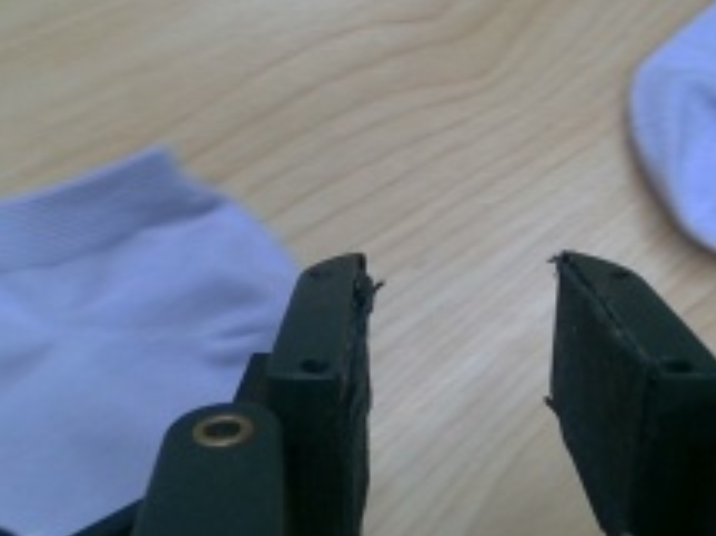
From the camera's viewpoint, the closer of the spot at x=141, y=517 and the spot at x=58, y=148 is the spot at x=141, y=517.
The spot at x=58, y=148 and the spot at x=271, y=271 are 6.9 cm apart.
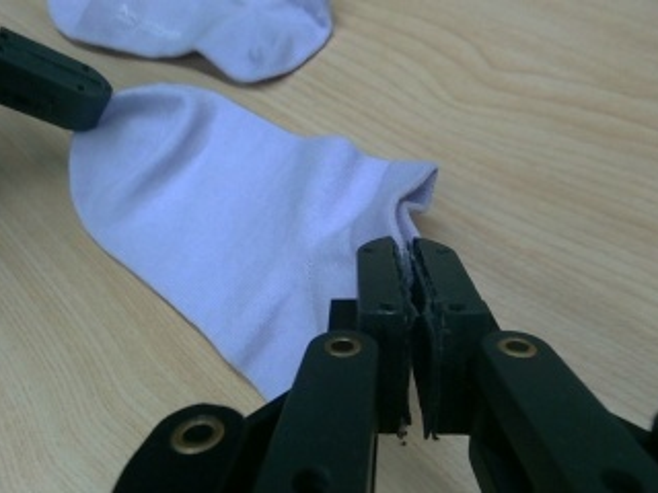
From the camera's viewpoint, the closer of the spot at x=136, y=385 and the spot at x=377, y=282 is the spot at x=377, y=282.
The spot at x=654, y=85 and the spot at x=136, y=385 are 22.7 cm apart.
